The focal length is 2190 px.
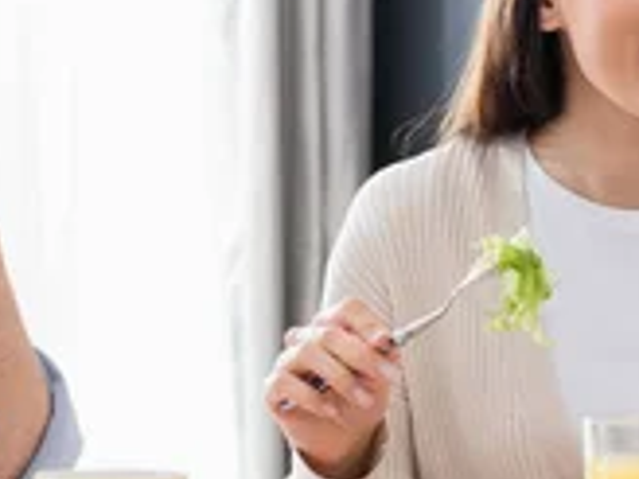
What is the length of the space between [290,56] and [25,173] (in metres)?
0.56

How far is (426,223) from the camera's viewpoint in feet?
6.13

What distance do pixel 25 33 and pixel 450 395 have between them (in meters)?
1.65

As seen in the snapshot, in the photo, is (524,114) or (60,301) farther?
(60,301)

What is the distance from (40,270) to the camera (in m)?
3.26

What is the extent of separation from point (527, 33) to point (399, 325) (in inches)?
12.9

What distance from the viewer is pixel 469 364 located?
5.90 feet

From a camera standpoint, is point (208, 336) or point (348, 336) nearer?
point (348, 336)

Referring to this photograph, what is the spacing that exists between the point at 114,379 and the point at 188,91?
18.8 inches

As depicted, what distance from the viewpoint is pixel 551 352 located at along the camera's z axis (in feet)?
5.98

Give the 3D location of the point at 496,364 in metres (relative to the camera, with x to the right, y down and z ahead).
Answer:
(0.15, 0.10, 1.79)

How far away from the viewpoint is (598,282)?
1.86 metres

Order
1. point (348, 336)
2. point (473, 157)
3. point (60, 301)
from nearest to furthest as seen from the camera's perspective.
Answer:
point (348, 336) < point (473, 157) < point (60, 301)

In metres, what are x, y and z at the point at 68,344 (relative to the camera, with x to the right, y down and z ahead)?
(-0.37, 0.16, 3.29)

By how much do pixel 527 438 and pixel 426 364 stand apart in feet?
0.38

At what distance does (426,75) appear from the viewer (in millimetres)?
3609

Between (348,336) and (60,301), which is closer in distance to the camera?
(348,336)

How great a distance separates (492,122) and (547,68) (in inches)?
3.1

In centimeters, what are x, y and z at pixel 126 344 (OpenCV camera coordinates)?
(-29, 16, 339)

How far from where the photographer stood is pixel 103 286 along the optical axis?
336 cm

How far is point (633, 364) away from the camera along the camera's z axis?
6.03 ft

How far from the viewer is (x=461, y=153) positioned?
1.95m

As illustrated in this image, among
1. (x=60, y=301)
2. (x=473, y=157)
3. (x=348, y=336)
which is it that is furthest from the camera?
(x=60, y=301)
